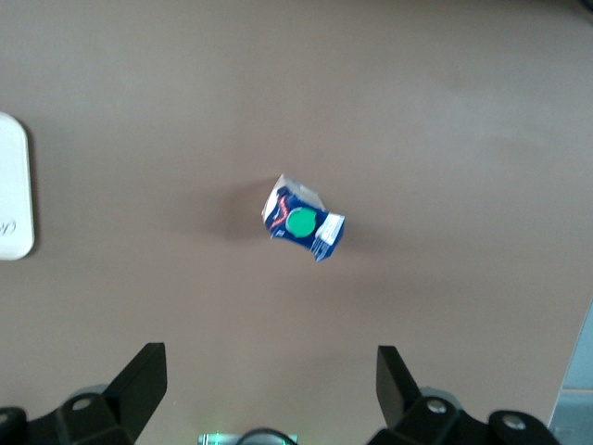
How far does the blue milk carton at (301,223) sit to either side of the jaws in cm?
Right: 1.7 cm
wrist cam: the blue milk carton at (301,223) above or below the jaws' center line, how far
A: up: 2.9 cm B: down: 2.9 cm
A: up: 2.9 cm
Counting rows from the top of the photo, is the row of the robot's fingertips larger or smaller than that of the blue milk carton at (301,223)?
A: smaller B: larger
B: larger
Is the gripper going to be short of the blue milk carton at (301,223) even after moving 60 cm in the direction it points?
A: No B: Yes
A: No
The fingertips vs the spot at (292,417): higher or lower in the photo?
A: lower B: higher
B: higher
